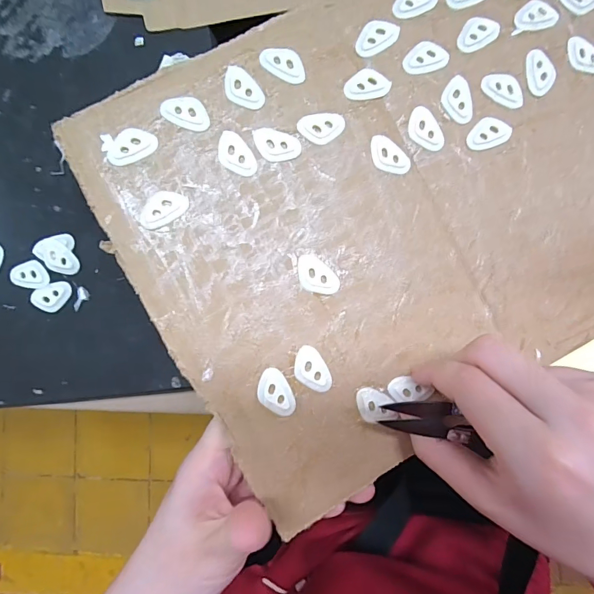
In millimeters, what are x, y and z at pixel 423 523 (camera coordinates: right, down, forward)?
(104, 185, 337)

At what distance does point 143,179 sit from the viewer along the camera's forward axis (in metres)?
0.215

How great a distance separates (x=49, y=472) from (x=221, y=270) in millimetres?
1124

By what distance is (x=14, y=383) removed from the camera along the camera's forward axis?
0.260 metres

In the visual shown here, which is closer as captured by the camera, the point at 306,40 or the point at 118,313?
the point at 306,40

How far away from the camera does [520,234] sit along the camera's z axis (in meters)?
0.237

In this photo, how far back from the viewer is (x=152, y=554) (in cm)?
20.5

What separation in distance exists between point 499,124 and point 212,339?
20.0 cm

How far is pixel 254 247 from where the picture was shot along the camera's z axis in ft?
0.726

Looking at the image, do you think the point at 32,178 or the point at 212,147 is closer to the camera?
the point at 212,147

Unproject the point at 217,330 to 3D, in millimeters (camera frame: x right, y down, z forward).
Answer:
(-42, 17, 217)

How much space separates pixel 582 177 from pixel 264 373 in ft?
0.703

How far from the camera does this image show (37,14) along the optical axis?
0.862ft

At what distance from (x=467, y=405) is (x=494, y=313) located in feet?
0.255

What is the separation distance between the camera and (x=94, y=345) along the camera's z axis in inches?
10.14

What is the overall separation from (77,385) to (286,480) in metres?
0.145

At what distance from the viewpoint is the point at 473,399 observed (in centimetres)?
18.0

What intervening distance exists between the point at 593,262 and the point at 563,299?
0.095 ft

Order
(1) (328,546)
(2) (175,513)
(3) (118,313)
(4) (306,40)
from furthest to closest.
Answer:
(1) (328,546), (3) (118,313), (4) (306,40), (2) (175,513)

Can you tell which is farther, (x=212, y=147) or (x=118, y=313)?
(x=118, y=313)

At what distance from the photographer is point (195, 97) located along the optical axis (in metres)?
0.219

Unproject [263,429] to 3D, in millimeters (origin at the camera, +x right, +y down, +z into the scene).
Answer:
(-18, 69, 216)

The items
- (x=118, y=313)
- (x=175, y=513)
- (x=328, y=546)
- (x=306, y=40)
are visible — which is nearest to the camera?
(x=175, y=513)
